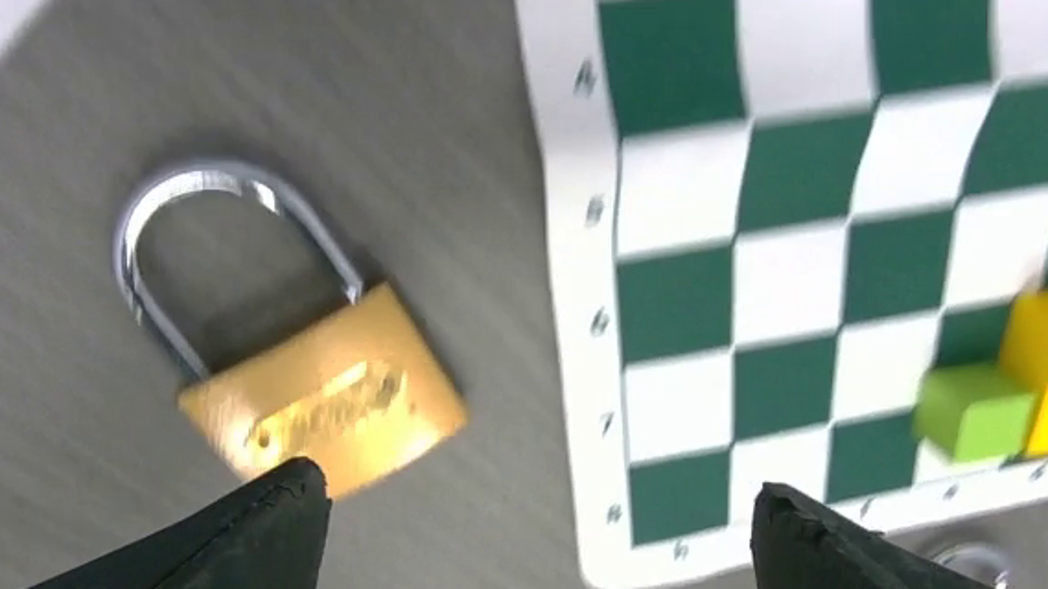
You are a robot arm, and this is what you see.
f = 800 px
Prompt: Okay, and how long is the brass padlock seen at (343, 400) in millimetres?
Response: 99 mm.

Prompt: What gripper opening do I need for the brass padlock seen at (343, 400) in millimetres?
Response: 57 mm.

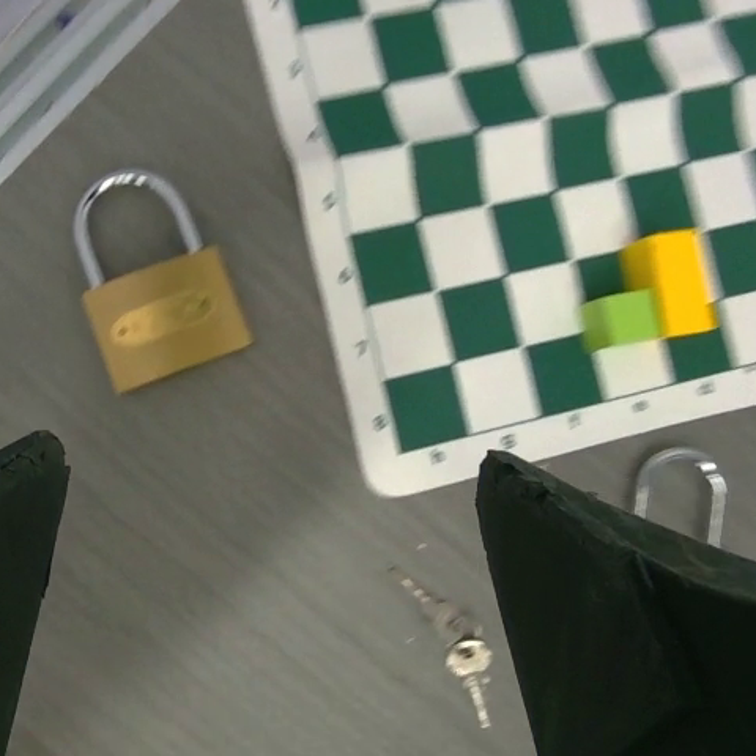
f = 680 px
Prompt: What gripper opening do I need for the padlock seen at (164, 311) in millimetres?
Response: 63 mm.

